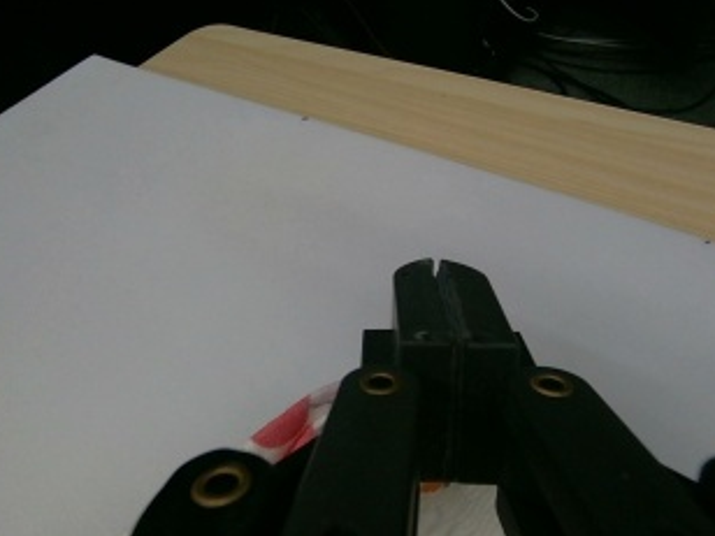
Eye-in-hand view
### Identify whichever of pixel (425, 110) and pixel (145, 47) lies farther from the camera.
pixel (145, 47)

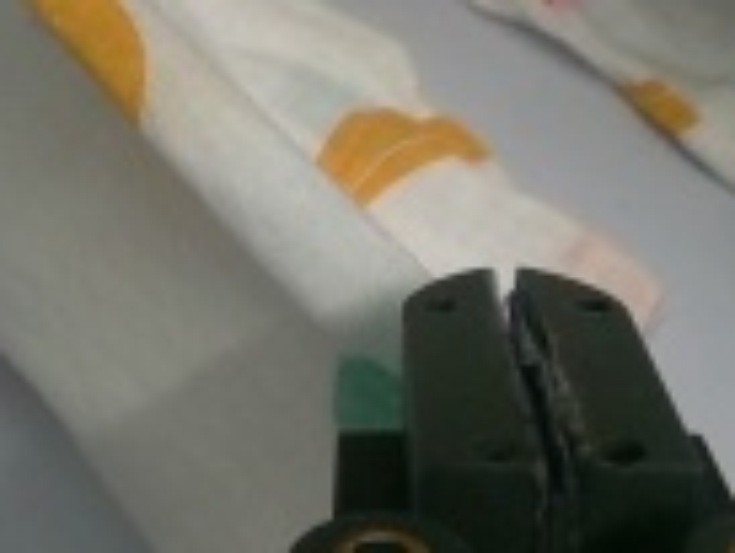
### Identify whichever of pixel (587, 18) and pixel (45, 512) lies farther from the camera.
pixel (587, 18)

